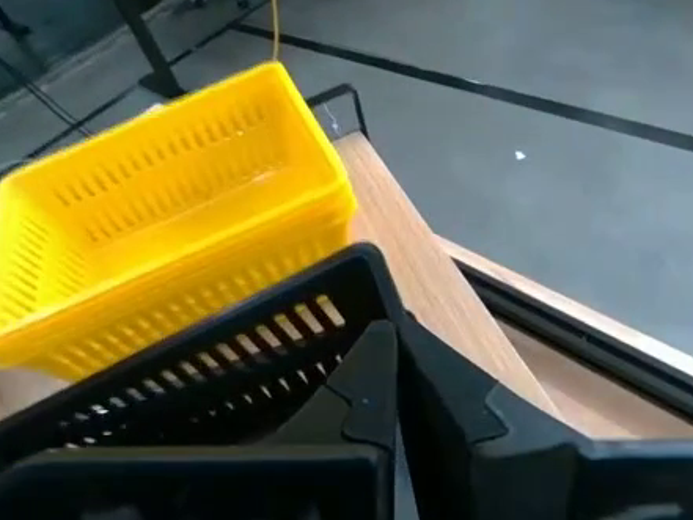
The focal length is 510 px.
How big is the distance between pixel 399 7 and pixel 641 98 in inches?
55.34

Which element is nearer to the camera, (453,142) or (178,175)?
(178,175)

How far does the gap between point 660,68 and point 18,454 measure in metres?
2.269

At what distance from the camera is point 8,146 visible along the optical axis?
2.583 m

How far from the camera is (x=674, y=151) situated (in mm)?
1594

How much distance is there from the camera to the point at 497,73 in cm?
208.9

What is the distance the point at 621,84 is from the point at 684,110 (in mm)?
255

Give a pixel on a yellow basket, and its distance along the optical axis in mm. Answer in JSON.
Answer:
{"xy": [153, 238], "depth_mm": 289}

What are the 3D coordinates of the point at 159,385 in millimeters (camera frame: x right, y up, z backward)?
(-66, -44, -180)

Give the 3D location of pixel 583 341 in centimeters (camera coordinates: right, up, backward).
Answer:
(16.0, -5.5, -34.2)

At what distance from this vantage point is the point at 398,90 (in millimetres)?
2168

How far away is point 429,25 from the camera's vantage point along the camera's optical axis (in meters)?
2.470

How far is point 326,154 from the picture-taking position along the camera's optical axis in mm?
202

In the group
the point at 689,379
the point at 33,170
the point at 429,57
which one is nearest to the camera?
the point at 33,170

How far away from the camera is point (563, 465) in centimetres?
4.0

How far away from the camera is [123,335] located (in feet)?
0.673

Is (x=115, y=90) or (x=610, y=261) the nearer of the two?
(x=610, y=261)

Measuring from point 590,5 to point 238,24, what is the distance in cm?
190.7
